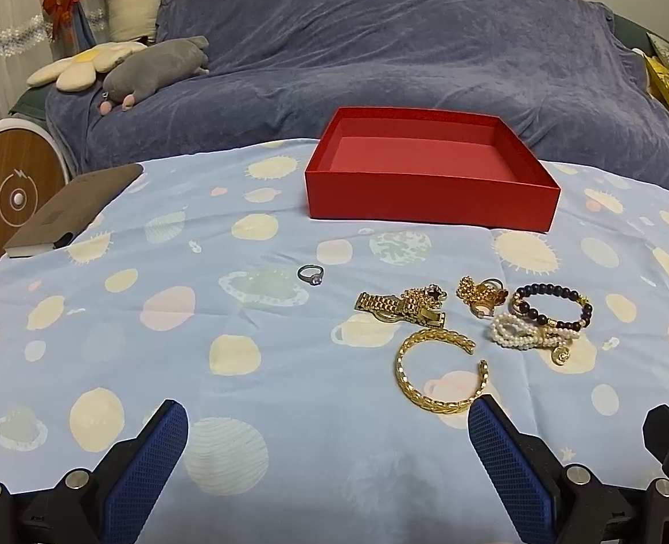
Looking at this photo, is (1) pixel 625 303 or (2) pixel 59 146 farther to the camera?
(2) pixel 59 146

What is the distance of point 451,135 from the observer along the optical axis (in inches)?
18.87

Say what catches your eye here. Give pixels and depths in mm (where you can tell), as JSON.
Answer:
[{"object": "pearl bracelet", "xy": [524, 334]}, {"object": "silver ring", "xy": [310, 274]}, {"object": "gold open bangle", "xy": [435, 373]}, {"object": "light blue planet-print cloth", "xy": [272, 390], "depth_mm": 199}, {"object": "blue cover", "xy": [386, 46], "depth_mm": 1046}, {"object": "dark bead bracelet", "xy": [553, 307]}]

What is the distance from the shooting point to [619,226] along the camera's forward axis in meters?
0.309

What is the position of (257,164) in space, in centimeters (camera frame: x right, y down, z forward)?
(-10.0, -14.3, 44.7)

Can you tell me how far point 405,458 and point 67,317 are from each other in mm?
300

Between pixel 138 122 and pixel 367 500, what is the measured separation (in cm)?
112.9

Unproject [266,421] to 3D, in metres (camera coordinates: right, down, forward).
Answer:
(-0.038, 0.083, 0.183)

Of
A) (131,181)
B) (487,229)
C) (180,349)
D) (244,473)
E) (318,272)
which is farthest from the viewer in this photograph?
(131,181)

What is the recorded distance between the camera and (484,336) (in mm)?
221

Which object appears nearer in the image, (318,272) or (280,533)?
(280,533)

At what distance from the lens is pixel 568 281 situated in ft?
0.847

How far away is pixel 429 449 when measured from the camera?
0.542 feet

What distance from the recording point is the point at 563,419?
16.8 cm

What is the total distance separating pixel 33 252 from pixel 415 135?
21.72 inches

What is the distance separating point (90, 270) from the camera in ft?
0.995

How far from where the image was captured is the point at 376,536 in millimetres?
132

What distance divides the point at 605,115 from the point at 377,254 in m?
1.024
